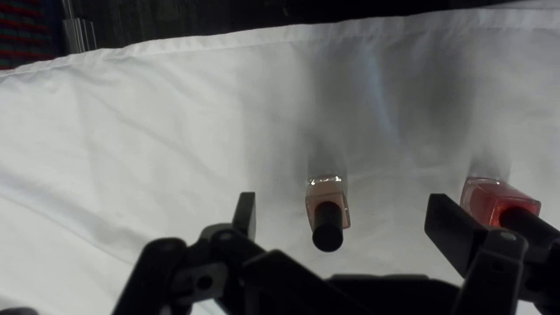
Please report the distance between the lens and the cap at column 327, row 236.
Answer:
Depth: 17.7 centimeters.
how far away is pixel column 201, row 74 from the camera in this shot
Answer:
It's roughly 24.4 centimeters from the lens.
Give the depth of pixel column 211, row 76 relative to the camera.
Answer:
I'd say 24.3 centimeters.
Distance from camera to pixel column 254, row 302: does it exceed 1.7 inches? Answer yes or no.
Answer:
Yes.
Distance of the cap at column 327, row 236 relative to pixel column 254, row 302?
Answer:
roughly 8.7 centimeters
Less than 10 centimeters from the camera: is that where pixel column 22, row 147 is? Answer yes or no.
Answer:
No.
